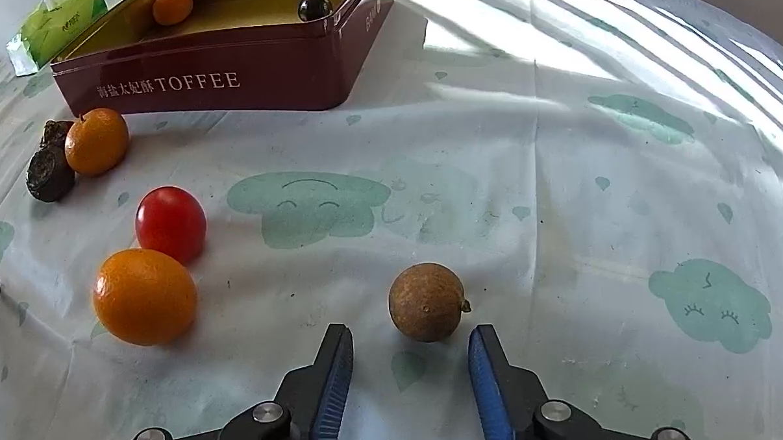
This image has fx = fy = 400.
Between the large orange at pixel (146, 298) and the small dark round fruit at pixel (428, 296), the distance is 92 mm.
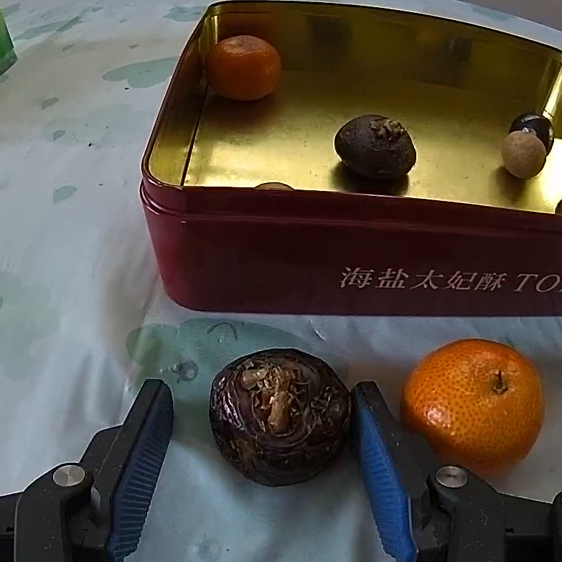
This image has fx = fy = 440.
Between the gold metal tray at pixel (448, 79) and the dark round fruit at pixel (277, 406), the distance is 246 mm.
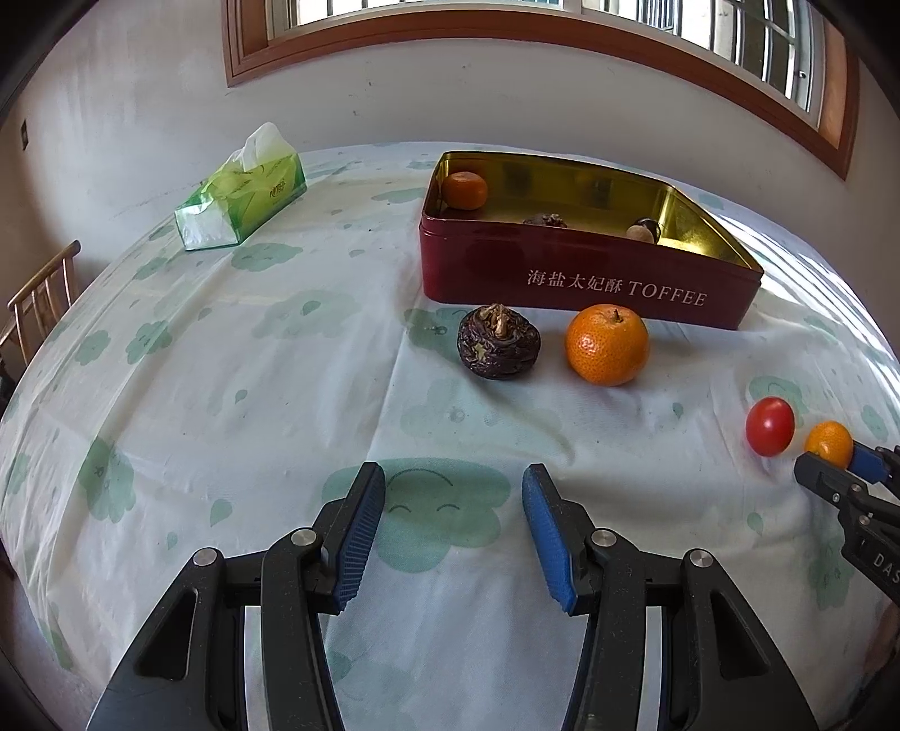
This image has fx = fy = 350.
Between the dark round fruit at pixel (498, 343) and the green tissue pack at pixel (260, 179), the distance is 308 mm.
